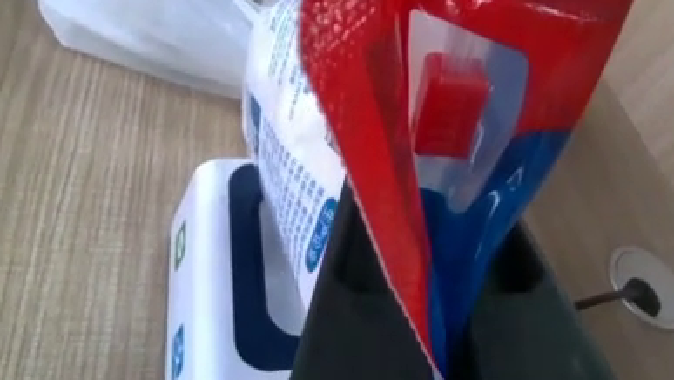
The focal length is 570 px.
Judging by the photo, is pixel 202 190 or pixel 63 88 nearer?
pixel 202 190

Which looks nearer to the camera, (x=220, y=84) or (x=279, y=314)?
(x=279, y=314)

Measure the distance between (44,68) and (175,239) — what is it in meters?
0.127

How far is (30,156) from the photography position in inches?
10.33

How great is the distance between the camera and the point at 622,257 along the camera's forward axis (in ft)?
1.178

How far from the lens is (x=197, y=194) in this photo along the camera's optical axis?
0.732ft

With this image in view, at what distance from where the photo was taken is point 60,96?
0.287 m

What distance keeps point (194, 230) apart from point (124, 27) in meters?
0.133

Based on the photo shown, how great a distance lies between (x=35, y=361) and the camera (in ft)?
0.704

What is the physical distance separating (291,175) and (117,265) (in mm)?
135

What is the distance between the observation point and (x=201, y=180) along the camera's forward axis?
0.225 meters

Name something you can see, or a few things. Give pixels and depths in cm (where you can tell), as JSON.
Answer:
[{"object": "scanner", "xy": [209, 311], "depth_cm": 19.2}, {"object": "packet", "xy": [434, 138]}]

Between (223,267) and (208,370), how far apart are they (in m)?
0.035

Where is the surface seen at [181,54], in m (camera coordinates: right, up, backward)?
(-0.080, 0.071, -0.295)

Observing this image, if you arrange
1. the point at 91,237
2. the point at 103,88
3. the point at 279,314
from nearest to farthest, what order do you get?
the point at 279,314 → the point at 91,237 → the point at 103,88

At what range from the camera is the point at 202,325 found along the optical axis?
0.191 m

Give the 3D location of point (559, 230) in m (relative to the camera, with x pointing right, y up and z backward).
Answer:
(0.142, -0.026, -0.356)

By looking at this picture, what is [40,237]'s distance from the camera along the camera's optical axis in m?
0.242
